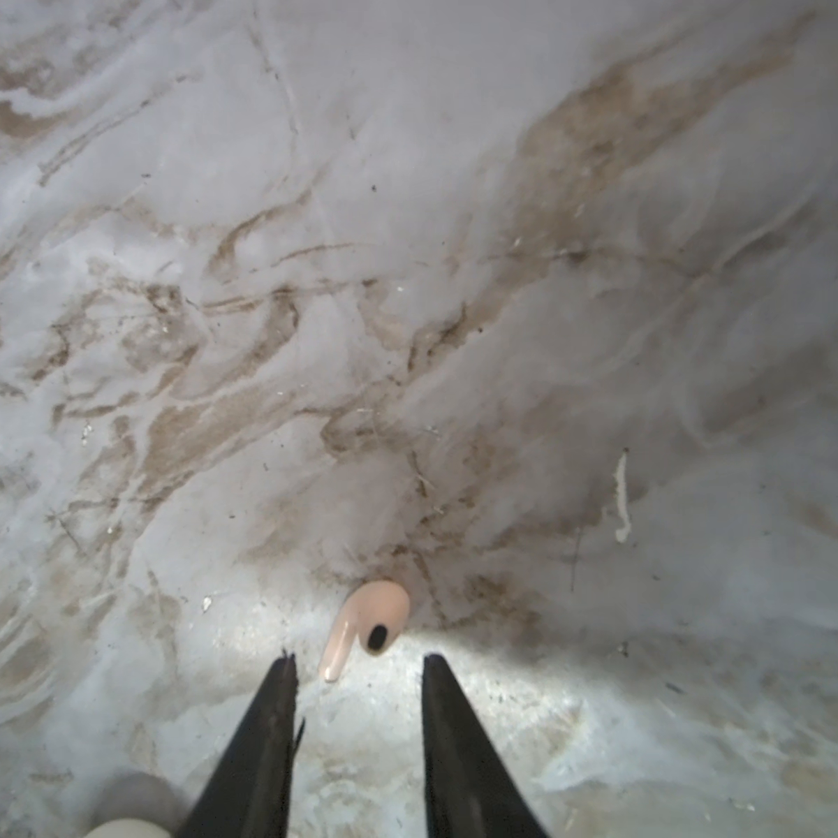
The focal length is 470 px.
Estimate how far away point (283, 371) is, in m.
0.123
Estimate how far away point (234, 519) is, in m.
0.130
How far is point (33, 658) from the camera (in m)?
0.152
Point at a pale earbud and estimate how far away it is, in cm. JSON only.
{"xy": [376, 609], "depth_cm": 11.5}
